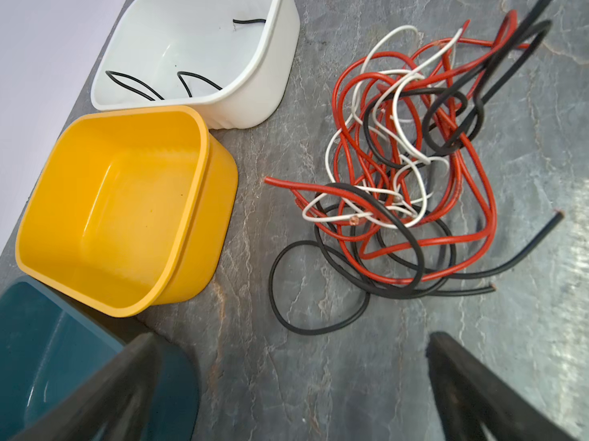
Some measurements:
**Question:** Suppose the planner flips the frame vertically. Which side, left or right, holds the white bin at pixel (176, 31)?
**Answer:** Left

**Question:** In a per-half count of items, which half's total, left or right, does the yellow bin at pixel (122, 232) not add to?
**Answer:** Right

